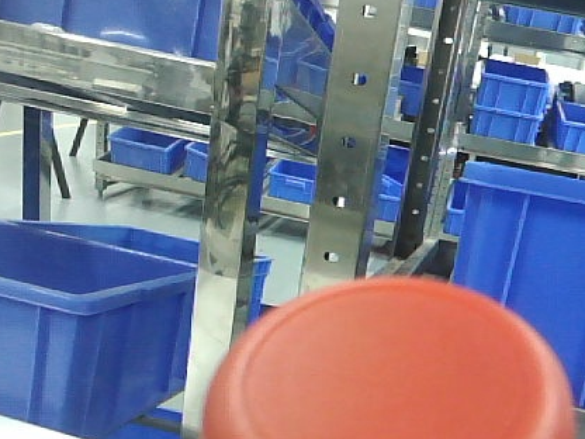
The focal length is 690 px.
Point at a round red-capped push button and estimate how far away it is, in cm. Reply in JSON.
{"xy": [388, 421], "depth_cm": 7.7}
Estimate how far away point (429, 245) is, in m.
1.174
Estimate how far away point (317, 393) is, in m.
0.080
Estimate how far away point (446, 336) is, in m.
0.085
